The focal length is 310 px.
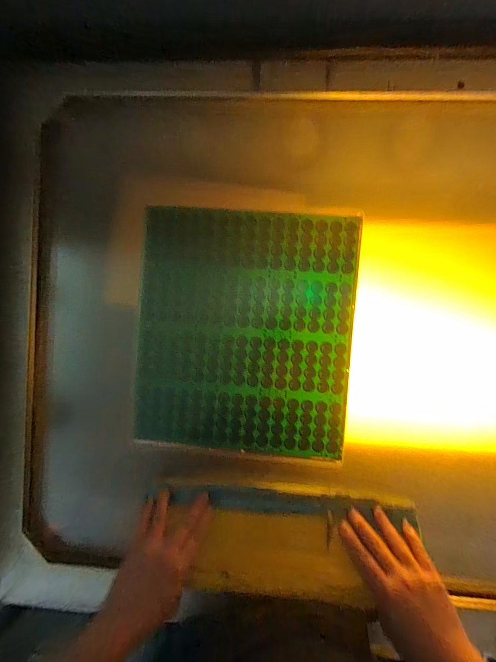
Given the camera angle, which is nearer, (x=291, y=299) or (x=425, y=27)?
(x=291, y=299)

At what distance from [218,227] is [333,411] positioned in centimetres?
33.8

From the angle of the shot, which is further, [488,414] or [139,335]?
[488,414]

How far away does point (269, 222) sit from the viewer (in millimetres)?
483

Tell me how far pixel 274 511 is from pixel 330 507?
84 mm

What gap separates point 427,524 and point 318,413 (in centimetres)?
67.9

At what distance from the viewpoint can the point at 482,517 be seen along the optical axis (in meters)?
0.776

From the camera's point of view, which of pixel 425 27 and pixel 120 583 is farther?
pixel 425 27

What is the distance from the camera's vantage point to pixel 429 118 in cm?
56.8

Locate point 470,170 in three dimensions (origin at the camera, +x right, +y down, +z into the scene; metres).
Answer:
(0.436, -0.314, 0.610)

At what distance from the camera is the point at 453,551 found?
2.698 ft

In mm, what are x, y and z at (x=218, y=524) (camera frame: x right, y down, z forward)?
(-42, 275, 445)

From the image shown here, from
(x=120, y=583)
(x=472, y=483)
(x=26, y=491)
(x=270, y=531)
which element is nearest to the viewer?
(x=120, y=583)

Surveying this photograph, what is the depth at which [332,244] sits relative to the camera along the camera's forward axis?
47.6 centimetres

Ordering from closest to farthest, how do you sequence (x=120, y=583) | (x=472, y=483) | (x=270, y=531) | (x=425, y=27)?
(x=120, y=583) → (x=270, y=531) → (x=425, y=27) → (x=472, y=483)

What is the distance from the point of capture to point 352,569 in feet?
1.354

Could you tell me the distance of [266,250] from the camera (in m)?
0.486

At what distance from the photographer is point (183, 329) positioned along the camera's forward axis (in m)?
0.500

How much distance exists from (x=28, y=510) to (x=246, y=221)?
57.8 cm

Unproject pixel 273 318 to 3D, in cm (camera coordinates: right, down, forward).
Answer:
(4.0, -2.0, 48.6)

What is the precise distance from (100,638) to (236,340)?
1.267 ft

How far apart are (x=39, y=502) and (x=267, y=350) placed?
0.456m

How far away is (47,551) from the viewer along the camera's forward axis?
1.671ft
